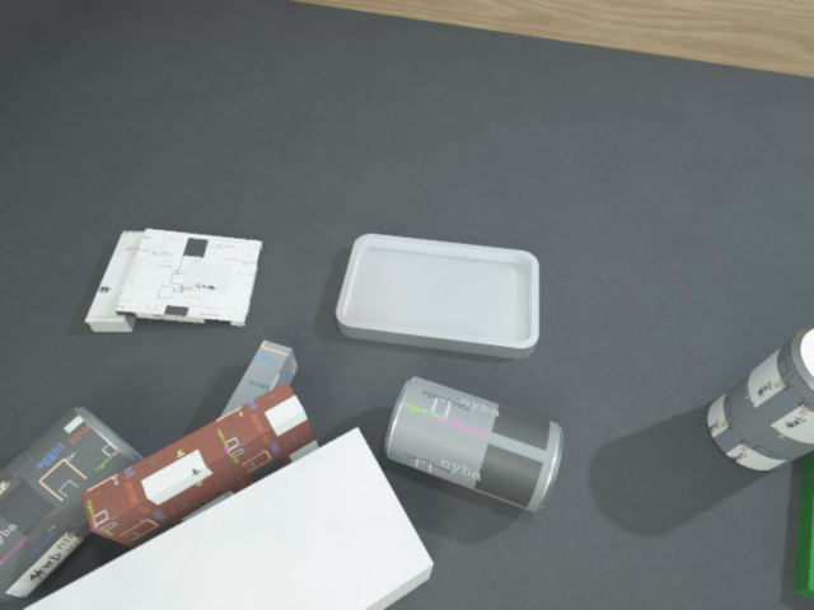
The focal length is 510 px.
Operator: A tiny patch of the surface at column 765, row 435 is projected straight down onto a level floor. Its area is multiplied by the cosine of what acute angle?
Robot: 90°
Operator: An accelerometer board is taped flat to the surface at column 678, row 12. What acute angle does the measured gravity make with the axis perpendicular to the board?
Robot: 90°
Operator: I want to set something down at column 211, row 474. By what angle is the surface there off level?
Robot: 90°
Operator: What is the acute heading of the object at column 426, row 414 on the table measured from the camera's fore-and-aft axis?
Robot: 70°
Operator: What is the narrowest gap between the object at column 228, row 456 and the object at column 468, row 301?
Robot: 9.8 cm
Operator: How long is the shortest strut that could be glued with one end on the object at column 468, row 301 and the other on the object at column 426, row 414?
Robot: 5.3 cm
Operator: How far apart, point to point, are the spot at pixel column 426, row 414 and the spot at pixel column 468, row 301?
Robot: 16.0 cm
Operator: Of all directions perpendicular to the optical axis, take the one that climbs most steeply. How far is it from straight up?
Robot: 55°
